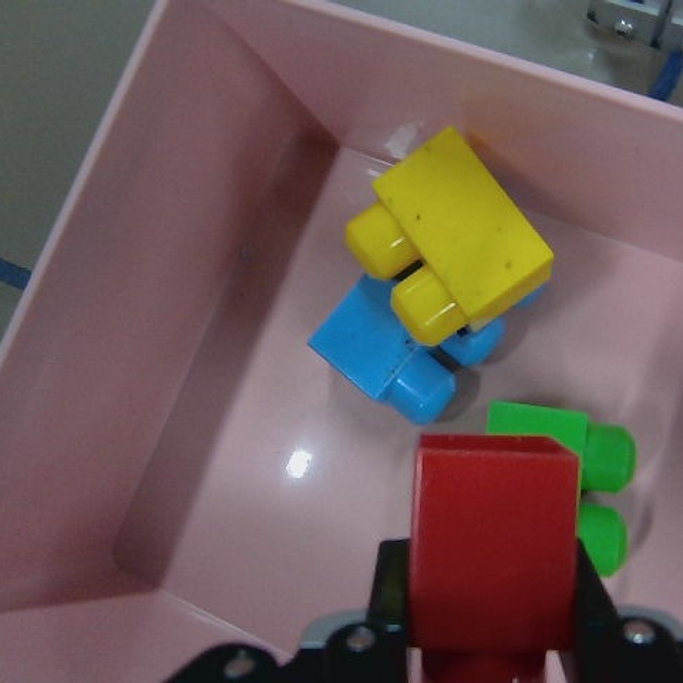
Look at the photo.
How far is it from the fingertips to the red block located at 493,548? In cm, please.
3.4
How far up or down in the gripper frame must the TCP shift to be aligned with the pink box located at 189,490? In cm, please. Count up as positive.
-2.5
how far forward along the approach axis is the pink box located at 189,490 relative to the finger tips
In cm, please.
13.7
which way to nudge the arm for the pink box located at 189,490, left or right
left
